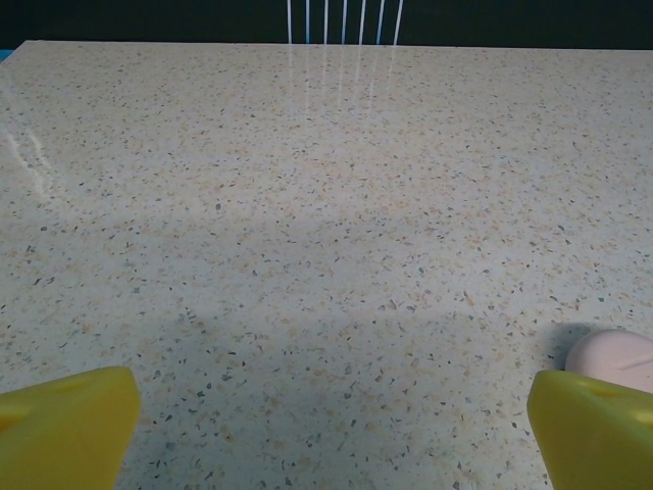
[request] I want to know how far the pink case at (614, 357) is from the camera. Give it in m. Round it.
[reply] 0.17 m
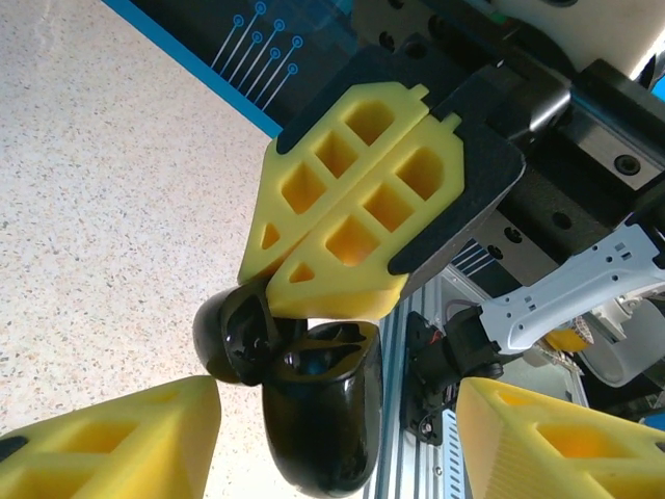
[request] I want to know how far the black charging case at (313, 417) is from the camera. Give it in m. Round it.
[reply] 0.07 m
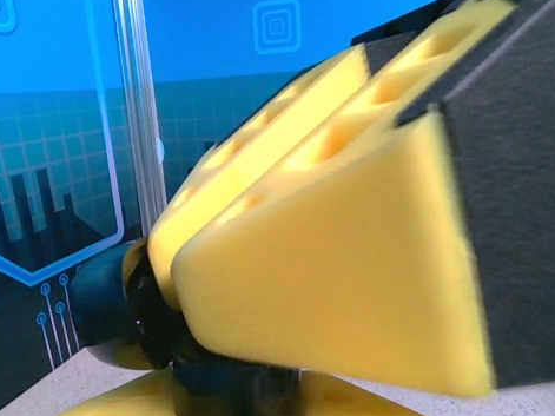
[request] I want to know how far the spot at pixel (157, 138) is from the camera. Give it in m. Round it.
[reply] 0.82 m
